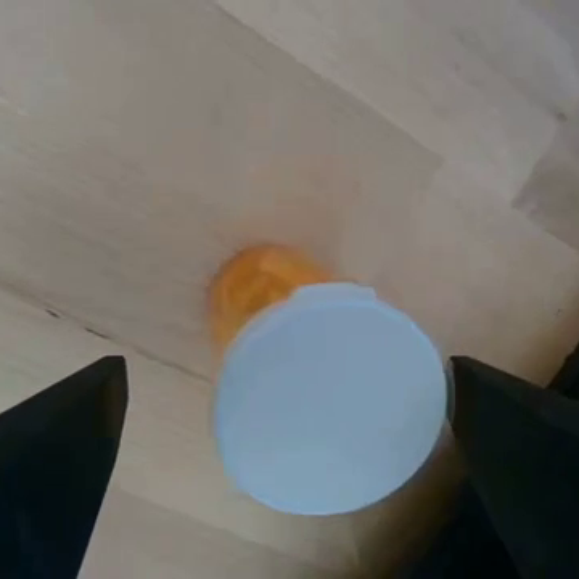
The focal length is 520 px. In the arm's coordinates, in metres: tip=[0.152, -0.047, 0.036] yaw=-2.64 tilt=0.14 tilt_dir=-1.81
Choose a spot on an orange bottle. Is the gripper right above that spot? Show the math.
Orange bottle: pixel (322, 386)
Where the gripper would land: (298, 373)
Error right in the image ≈ 0.002 m
Error up in the image ≈ 0.004 m
Image right, in the arm's axes = (cos(yaw), sin(yaw)) = (cos(-2.64), sin(-2.64)) = (-0.877, -0.481)
Image up, in the arm's axes = (-sin(yaw), cos(yaw)) = (0.481, -0.877)
Move = error right × image right + error up × image up = 0.002 × (-0.877, -0.481) + 0.004 × (0.481, -0.877) = (0.000, -0.004) m
Target = tip + move = (0.152, -0.047) + (0.000, -0.004) = (0.152, -0.051) m
Length of the move = √(0.000² + (-0.004)²) = 0.004 m
Lined up (within 0.02 m)? 0.004 < 0.02, so yes
